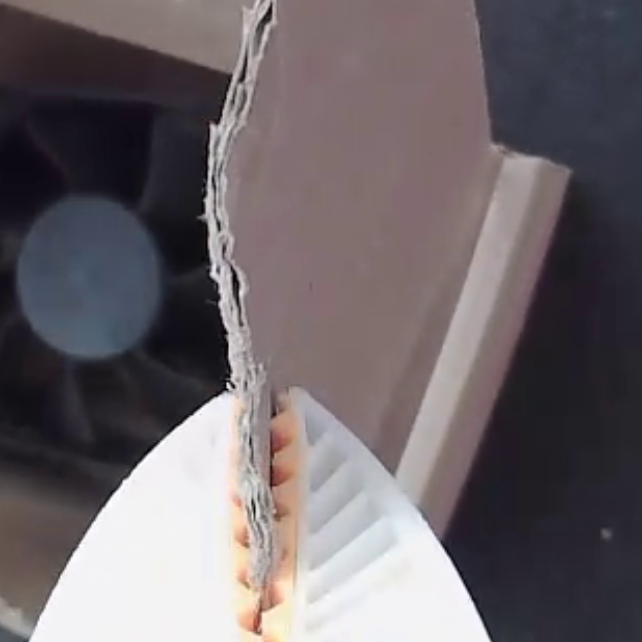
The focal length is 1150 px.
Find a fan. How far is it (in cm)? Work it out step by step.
Pixel: (77, 277)
Endpoints: (69, 467), (96, 96)
Span in the image = sqrt((96 - 69)^2 + (467 - 96)^2) = 372 px
Actual span: about 10.2 cm
Depth = focal length * actual span / span in the image = 1150 * 10.2 / 372 = 31.5 cm
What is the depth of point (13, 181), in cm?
31.5
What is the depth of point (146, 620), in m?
0.12
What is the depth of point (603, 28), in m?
0.27
